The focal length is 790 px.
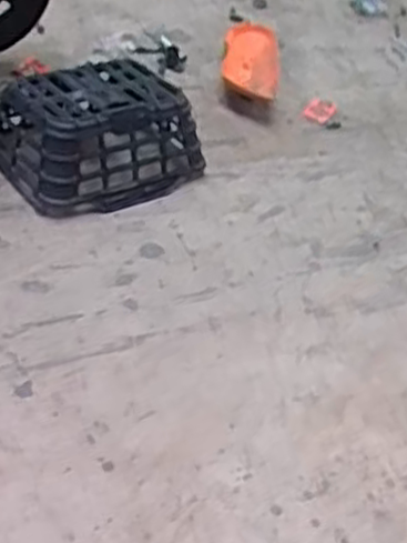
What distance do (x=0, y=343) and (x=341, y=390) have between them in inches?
17.62

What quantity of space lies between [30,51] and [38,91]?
30.4 cm

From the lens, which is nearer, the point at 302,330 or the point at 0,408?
the point at 0,408

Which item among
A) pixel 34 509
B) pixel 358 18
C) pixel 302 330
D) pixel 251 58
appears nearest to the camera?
pixel 34 509

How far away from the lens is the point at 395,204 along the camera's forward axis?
1394 millimetres

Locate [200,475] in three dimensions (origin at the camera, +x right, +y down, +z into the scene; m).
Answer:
(-0.003, 0.239, 0.910)

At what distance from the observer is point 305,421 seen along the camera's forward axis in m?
0.999

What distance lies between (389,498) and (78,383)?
40.1cm

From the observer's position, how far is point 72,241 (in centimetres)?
116.5

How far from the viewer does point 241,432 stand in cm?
96.5

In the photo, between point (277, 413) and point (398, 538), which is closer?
point (398, 538)

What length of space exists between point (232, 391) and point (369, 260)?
381mm

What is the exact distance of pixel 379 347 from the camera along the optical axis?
3.687ft

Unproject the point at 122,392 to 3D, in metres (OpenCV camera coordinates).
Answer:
(-0.101, 0.152, 0.981)

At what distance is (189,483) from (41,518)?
6.90 inches

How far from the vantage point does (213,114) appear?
1496mm

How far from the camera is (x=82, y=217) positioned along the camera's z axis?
47.43 inches

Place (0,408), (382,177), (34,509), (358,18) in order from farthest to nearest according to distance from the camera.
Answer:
(358,18)
(382,177)
(0,408)
(34,509)

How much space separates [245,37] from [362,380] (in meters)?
0.882

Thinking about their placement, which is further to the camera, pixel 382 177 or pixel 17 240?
pixel 382 177

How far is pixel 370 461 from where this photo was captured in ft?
3.188

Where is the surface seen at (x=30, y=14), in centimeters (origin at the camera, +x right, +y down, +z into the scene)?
(-30.0, -43.6, 140.7)

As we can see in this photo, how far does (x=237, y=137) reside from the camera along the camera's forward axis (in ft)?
4.769
